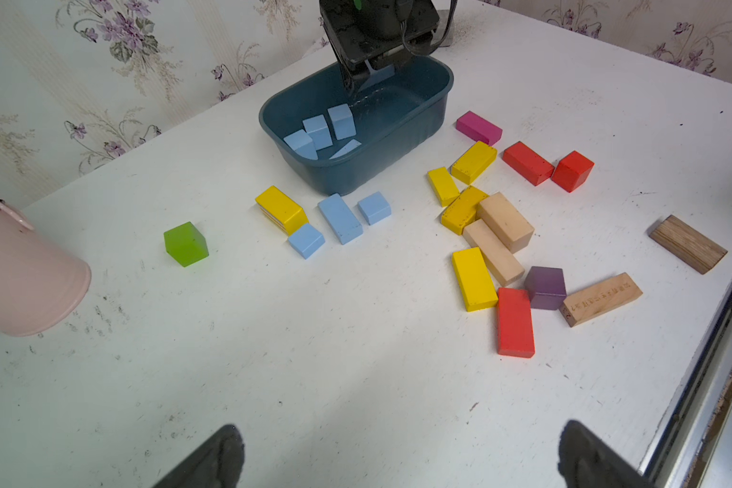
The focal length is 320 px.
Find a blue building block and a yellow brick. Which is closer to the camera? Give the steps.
Blue building block: pixel (342, 220), depth ≈ 37.3 cm
Yellow brick: pixel (479, 292), depth ≈ 31.6 cm
Comparison: 31.6 < 37.3
Closer: yellow brick
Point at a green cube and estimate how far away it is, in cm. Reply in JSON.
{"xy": [187, 246], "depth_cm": 35.2}
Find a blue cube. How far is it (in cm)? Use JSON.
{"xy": [317, 127], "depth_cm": 43.8}
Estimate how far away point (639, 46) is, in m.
0.606
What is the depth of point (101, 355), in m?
0.319
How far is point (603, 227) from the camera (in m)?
0.365
